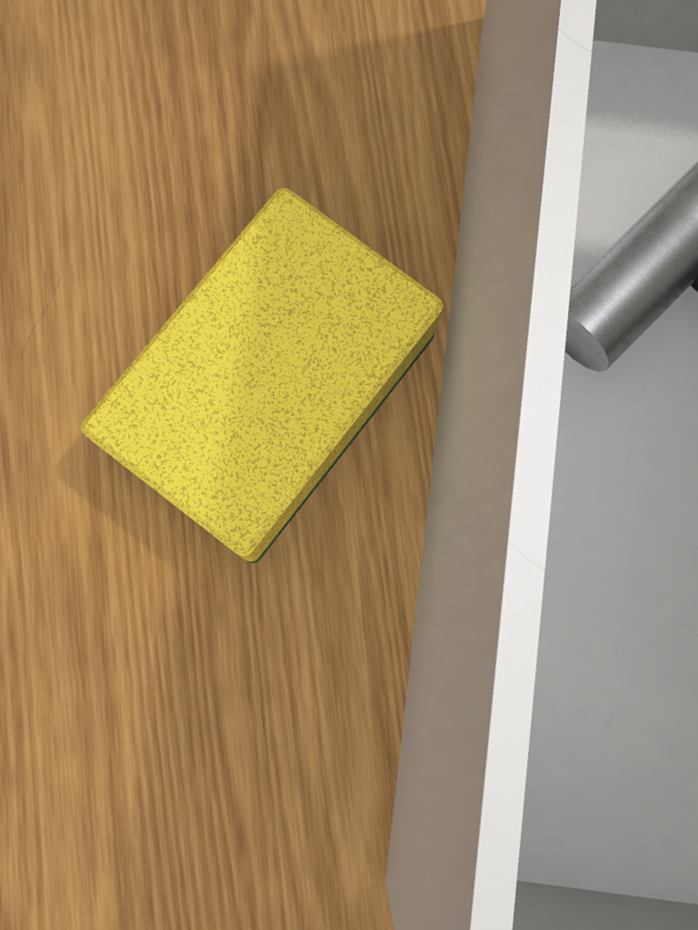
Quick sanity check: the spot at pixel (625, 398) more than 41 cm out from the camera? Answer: No
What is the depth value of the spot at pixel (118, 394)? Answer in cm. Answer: 28.8 cm
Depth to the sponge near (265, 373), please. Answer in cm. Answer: 29.0 cm
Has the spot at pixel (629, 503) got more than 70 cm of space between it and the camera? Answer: No
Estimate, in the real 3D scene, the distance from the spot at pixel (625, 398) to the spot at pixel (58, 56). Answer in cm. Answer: 23.6 cm
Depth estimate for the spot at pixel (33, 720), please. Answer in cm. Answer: 30.2 cm
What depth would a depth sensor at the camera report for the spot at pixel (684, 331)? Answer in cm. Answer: 32.3 cm
